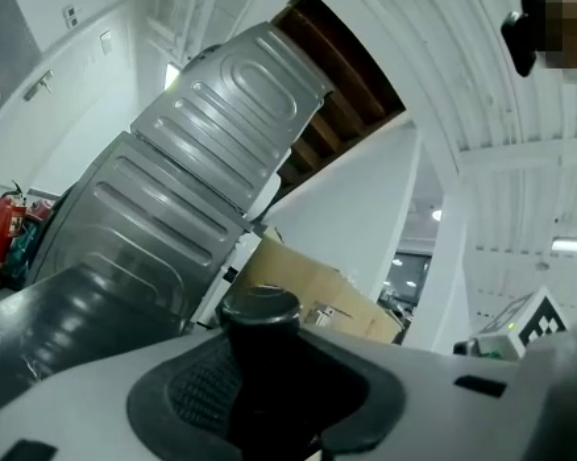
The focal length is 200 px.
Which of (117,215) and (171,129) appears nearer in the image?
(117,215)

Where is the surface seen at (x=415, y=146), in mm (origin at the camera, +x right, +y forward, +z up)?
(1034, 1423, 664)

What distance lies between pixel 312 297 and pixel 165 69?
3170mm

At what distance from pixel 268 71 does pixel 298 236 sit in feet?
4.595

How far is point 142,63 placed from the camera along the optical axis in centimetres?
179.9

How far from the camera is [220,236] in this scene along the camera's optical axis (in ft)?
2.030

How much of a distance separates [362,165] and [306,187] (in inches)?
26.92

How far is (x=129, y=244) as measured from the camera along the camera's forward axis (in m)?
0.456

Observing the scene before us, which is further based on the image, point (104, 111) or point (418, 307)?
point (104, 111)

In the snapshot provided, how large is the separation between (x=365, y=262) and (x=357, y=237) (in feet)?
0.729

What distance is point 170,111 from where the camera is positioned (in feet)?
1.637

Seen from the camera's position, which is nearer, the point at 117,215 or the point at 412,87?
the point at 117,215

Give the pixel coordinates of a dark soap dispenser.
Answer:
(265, 356)

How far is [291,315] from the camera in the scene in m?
0.098

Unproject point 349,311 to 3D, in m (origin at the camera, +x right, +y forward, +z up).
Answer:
(0.190, 0.577, -0.245)

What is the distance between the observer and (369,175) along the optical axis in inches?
64.61

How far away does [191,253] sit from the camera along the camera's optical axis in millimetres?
564

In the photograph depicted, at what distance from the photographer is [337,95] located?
5.108ft
